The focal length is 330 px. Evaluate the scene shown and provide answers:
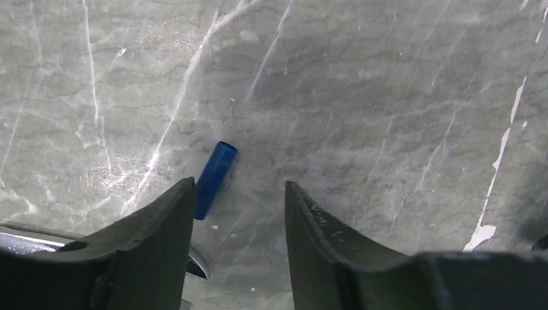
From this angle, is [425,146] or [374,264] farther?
[425,146]

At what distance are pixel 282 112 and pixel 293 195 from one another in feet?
0.182

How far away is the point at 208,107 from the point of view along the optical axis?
0.524 ft

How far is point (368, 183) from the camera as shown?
181mm

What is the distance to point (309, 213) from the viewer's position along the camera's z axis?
0.338ft

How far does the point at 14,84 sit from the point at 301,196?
14.1 centimetres

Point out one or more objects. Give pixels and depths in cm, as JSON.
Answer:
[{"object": "small blue cap", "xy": [215, 169], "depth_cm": 16.1}]

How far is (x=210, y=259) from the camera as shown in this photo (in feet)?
0.592

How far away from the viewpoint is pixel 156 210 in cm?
10.2

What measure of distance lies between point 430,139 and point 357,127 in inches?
1.62

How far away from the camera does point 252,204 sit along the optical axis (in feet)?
0.575

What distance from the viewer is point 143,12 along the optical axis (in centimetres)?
14.5

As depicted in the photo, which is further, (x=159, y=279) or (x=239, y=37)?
(x=239, y=37)

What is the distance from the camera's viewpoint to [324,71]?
16.3 cm

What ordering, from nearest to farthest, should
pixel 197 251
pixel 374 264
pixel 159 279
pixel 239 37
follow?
pixel 374 264 < pixel 159 279 < pixel 239 37 < pixel 197 251

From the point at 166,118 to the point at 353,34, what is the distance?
99 millimetres

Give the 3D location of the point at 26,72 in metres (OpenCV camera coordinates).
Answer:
(-0.115, -0.038, 0.145)

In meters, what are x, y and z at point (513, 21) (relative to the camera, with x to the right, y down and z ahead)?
(0.119, -0.066, 0.169)
